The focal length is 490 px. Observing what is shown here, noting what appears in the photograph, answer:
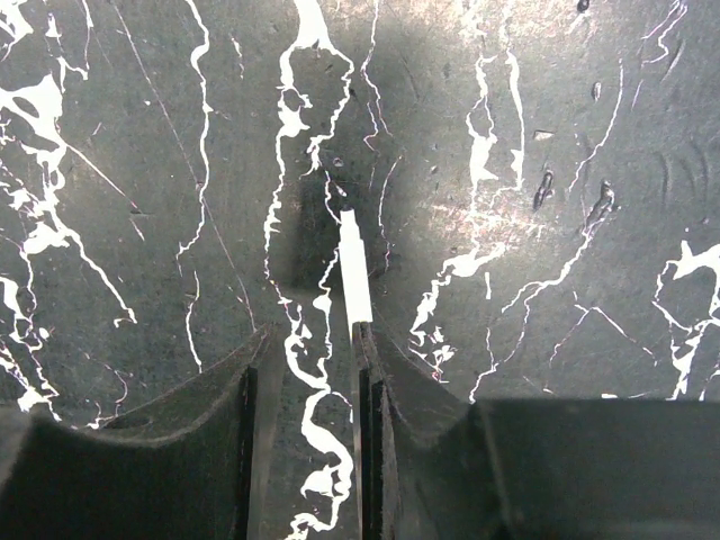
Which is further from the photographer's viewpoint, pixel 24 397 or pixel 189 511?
pixel 24 397

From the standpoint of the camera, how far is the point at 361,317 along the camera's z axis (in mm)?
193

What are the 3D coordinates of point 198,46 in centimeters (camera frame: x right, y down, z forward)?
(-5.2, -7.2, 15.6)

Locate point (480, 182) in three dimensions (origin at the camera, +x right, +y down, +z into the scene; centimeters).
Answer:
(4.2, -3.0, 17.0)

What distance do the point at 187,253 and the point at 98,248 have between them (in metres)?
0.036

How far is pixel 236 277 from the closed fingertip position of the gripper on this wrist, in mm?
55

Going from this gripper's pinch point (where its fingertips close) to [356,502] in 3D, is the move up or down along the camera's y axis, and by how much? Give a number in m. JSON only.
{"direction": "down", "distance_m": 0.095}

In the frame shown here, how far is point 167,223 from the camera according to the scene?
0.593 ft

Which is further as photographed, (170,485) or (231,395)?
(231,395)

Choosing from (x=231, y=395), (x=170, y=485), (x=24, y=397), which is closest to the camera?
(x=170, y=485)

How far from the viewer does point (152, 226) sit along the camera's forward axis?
0.181 m

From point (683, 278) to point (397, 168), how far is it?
0.113 meters

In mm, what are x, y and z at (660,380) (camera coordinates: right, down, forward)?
(122, 45, 200)

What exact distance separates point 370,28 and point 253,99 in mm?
44

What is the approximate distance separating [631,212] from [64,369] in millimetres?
238

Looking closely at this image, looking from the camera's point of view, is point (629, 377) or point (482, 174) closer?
point (482, 174)

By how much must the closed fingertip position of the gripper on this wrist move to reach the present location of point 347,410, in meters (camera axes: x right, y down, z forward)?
(0.008, 0.043, 0.064)

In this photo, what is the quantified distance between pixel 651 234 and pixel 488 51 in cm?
8.7

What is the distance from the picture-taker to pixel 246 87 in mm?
160

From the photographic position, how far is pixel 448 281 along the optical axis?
186 mm

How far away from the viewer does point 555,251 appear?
179 millimetres

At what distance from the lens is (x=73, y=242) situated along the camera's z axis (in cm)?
18.5

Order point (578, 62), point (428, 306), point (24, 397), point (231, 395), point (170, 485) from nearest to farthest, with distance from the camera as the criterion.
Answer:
1. point (170, 485)
2. point (231, 395)
3. point (578, 62)
4. point (428, 306)
5. point (24, 397)

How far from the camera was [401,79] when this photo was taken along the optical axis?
0.158 m

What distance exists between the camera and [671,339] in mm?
192

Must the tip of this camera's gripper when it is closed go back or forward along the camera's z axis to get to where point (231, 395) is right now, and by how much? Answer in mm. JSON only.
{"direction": "back", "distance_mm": 60}

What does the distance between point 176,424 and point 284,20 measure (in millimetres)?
130
